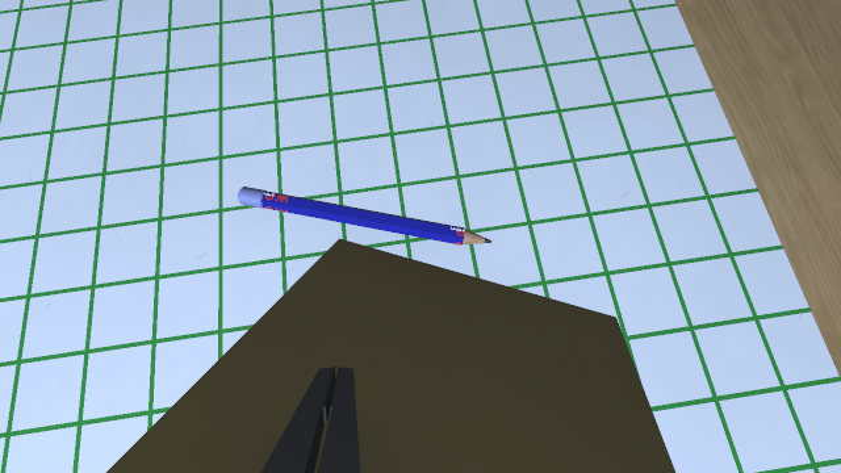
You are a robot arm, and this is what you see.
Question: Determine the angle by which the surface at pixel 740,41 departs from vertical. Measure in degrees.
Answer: approx. 90°

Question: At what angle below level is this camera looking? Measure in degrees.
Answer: approx. 71°

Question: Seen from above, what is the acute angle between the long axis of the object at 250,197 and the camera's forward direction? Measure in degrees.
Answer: approx. 76°

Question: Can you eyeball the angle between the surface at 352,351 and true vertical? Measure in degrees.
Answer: approx. 42°

